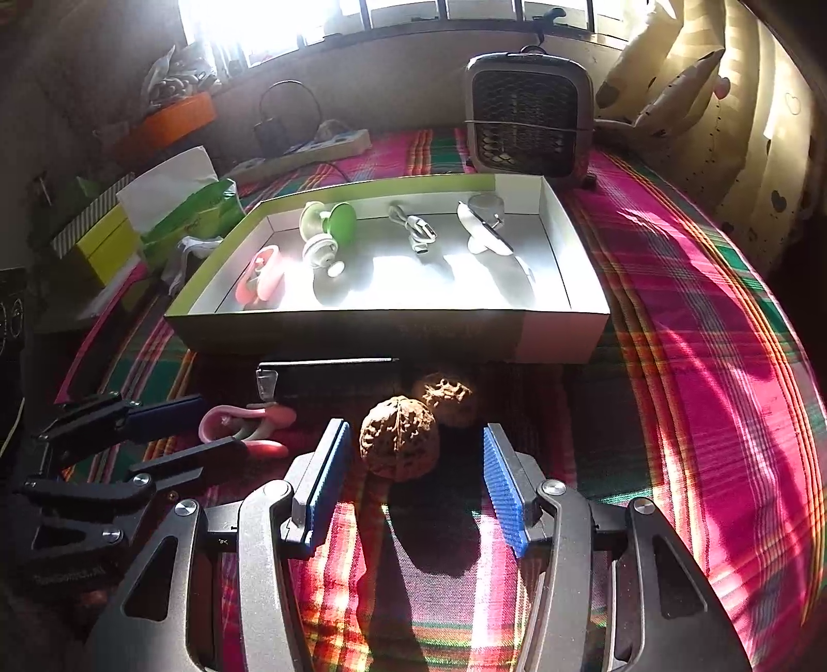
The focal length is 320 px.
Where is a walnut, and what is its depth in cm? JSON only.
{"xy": [400, 434], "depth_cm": 10.5}
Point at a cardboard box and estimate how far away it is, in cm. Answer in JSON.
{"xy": [371, 316], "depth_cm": 12.9}
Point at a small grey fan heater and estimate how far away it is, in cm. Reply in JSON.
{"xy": [530, 106], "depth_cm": 19.8}
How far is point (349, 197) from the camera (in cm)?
23.5
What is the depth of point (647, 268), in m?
0.18
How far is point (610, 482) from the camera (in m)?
0.10
